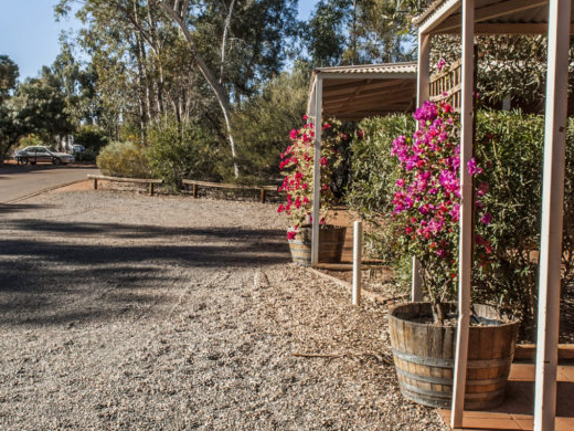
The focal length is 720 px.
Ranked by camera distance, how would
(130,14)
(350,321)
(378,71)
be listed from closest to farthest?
(350,321), (378,71), (130,14)

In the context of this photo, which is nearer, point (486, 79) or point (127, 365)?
point (127, 365)

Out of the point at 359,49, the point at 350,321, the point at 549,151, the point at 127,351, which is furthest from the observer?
the point at 359,49

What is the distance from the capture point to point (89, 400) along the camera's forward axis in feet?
12.9

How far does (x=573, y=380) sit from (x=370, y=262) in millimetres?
4685

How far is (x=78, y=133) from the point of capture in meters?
47.5

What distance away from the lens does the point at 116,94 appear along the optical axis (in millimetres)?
27707

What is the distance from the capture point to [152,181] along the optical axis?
21.4 metres

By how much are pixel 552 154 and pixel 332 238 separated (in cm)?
651

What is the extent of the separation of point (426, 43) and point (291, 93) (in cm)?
1590

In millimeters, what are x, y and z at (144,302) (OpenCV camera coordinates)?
(-1316, 793, 6557)

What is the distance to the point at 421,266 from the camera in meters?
4.51

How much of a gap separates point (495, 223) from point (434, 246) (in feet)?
2.33

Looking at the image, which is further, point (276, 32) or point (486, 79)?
point (276, 32)

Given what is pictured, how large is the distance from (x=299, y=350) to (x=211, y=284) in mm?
2638

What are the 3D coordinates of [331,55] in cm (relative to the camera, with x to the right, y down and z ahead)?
(202, -729, 3270)

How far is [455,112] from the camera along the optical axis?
4095mm

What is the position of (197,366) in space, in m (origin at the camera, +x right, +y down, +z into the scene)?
(-0.58, 0.96, 4.62)

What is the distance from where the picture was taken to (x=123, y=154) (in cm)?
2306

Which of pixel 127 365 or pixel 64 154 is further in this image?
pixel 64 154

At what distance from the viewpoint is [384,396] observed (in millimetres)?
4159

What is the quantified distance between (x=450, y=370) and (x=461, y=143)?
119 cm

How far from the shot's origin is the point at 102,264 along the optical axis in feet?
28.4
